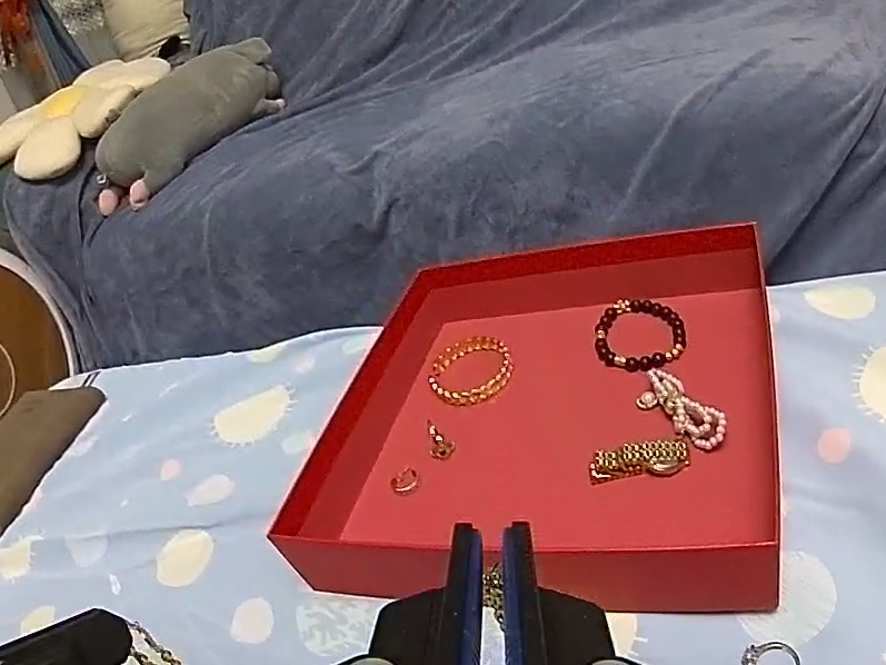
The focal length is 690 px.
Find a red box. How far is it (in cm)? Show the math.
Location: (560, 402)
Edges: (331, 418), (776, 418)
Size in the image = 776 - 331 = 445 px
Actual size ≈ 24.8 cm
Depth = focal length × actual size / size in the image = 690 × 24.8 / 445 = 38.5 cm
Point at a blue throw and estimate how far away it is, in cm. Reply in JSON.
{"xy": [857, 16], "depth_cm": 80.2}
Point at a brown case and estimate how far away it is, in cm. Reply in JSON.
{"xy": [42, 422], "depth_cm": 58.1}
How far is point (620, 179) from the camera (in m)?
0.823
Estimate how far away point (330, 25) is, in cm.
134.5
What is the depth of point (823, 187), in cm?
74.1
